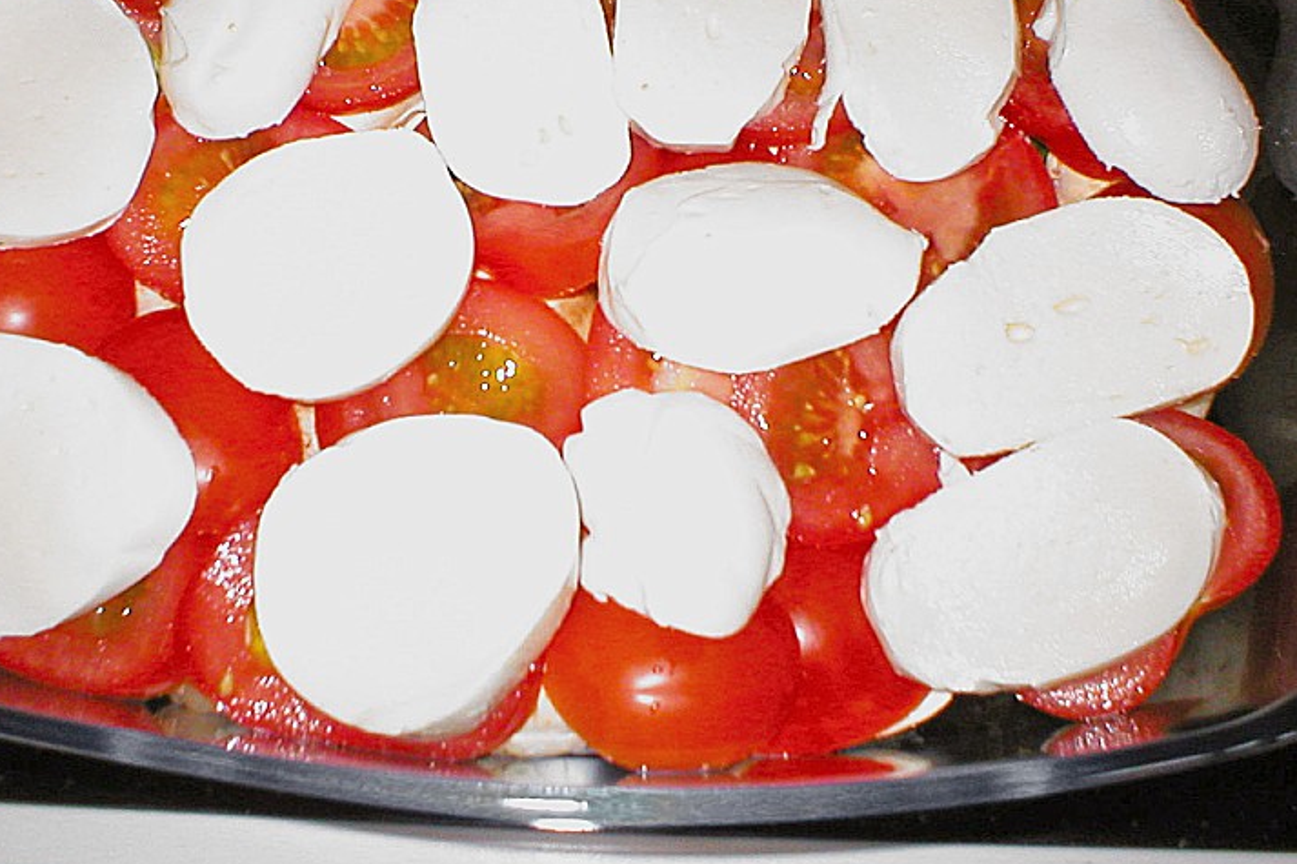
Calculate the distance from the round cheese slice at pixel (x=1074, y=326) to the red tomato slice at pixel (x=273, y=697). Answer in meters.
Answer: The estimated distance from the red tomato slice at pixel (x=273, y=697) to the round cheese slice at pixel (x=1074, y=326) is 0.164 m.
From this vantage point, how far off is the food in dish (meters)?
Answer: By my estimate, the food in dish is 0.340 m from the camera.
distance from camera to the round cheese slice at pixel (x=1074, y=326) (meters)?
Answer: The round cheese slice at pixel (x=1074, y=326) sits 0.343 m from the camera.
